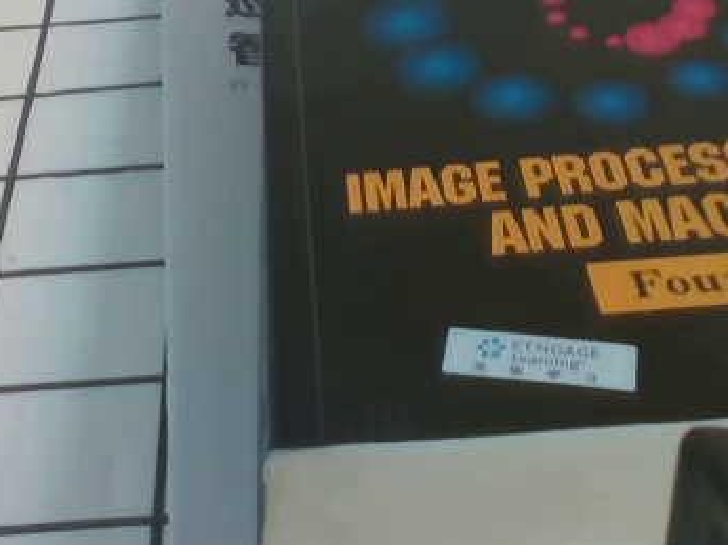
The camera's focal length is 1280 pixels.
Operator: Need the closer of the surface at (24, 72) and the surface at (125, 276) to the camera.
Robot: surface at (125, 276)
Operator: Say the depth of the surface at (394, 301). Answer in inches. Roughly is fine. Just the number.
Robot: 9
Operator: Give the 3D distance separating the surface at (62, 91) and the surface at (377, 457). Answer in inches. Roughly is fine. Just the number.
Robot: 9
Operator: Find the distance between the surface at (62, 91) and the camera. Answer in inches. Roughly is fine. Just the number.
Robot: 16
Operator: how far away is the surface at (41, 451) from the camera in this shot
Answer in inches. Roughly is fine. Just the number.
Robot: 12
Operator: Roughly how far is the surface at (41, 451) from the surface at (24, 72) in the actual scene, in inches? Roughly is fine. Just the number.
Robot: 6
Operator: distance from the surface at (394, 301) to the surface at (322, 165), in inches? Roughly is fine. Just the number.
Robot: 2
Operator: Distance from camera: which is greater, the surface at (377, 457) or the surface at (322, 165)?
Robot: surface at (322, 165)
